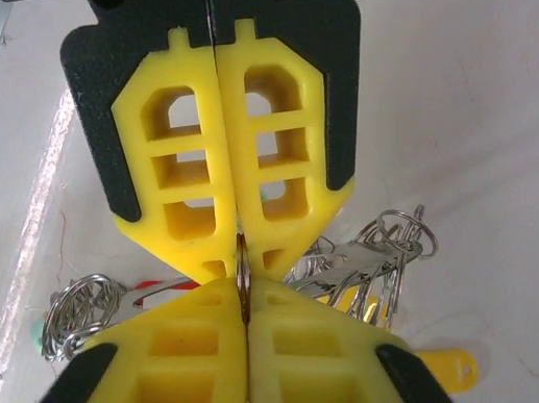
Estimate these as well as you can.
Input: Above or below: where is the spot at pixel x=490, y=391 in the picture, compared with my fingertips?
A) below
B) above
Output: A
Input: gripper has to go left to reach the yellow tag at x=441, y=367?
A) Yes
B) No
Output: B
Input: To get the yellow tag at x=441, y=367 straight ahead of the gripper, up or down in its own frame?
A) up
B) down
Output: B
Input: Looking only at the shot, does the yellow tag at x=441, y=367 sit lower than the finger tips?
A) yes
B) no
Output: A
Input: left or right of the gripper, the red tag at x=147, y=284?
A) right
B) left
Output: B
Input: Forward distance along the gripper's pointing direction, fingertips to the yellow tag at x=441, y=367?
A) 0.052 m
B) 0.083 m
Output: B
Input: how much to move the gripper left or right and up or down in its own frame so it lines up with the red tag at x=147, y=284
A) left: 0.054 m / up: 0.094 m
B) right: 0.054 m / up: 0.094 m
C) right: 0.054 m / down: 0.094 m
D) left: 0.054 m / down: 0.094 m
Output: D
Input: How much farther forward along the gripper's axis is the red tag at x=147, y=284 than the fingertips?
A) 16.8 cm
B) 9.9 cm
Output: B
